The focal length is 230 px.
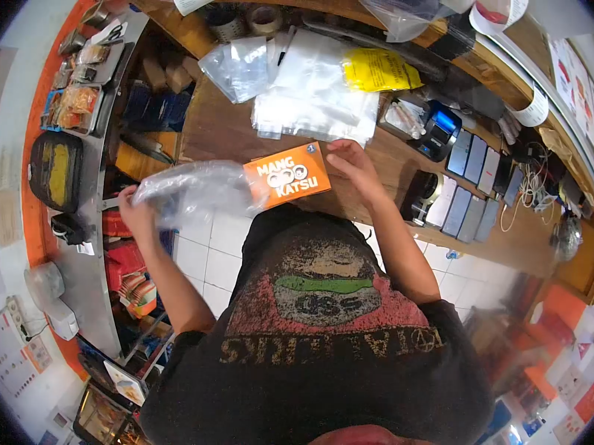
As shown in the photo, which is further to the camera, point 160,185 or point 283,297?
point 160,185

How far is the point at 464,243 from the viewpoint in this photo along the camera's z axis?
0.65 metres

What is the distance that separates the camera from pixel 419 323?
217mm

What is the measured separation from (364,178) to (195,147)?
498 millimetres

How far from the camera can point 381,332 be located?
0.20m

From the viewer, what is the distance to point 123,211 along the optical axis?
0.39m

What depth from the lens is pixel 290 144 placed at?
0.60 meters

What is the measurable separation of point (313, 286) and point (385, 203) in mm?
213

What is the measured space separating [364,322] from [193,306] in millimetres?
328

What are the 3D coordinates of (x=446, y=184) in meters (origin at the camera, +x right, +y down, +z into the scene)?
(0.470, -0.118, 0.601)

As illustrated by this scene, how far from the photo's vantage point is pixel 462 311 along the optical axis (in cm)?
176.4

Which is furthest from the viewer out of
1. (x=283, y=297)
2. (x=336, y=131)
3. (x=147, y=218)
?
(x=336, y=131)

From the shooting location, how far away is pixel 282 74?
0.51 metres

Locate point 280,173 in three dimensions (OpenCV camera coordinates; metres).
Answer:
(-0.036, -0.108, 0.494)

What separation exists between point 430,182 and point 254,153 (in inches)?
19.38

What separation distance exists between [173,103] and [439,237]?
4.935 feet

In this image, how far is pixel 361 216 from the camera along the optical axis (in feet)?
2.12

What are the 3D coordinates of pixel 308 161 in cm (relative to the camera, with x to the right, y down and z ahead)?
(2.5, -13.4, 49.0)

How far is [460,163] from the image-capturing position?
22.74 inches

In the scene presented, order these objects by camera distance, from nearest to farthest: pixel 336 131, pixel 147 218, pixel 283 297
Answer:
pixel 283 297
pixel 147 218
pixel 336 131

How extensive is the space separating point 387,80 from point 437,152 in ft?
0.81

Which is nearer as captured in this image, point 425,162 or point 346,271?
point 346,271
